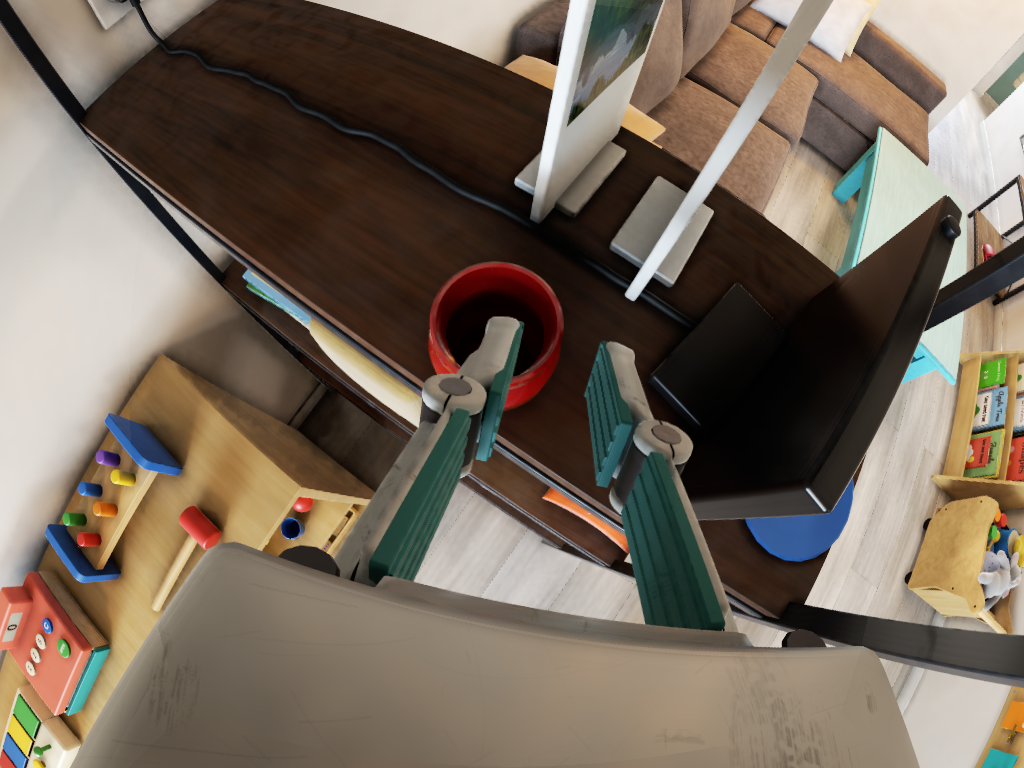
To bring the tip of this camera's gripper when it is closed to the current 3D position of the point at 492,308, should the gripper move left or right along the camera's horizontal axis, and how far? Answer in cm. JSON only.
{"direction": "left", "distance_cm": 2.7}

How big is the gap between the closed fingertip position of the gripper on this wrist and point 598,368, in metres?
0.018

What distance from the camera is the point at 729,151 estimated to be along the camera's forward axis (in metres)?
0.166

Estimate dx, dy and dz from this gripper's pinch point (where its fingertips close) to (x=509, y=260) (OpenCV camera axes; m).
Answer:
(-0.017, -0.078, 0.136)

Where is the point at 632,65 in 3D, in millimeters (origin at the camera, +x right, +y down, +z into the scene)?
(77, -203, 258)

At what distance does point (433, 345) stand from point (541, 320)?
0.070 metres

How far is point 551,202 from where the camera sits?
0.307m

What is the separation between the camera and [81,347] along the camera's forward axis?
54.2 centimetres

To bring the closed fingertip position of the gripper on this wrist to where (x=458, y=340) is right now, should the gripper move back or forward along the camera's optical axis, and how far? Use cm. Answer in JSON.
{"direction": "forward", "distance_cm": 11.4}

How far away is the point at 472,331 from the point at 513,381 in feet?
0.258

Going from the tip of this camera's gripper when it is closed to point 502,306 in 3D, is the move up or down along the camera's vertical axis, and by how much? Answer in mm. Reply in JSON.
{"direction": "up", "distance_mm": 44}

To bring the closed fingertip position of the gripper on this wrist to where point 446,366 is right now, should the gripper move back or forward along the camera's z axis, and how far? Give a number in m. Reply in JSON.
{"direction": "forward", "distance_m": 0.055}

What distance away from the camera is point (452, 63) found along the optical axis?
1.181 ft

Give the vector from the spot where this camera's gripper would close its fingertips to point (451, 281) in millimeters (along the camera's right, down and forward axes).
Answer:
(-45, -49, 61)

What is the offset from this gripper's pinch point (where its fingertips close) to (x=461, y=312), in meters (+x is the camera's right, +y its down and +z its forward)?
(-0.045, -0.040, 0.108)

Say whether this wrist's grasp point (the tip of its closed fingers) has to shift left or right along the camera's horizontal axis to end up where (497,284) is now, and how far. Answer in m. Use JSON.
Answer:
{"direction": "left", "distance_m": 0.023}

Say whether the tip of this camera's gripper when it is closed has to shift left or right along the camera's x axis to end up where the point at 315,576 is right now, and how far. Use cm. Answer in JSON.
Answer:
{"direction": "left", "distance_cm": 3.8}

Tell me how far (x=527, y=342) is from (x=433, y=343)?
0.079 m

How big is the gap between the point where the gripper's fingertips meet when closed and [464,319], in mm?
125

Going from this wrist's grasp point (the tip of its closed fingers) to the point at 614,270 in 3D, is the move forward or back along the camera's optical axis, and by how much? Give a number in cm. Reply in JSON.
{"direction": "forward", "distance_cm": 14.0}
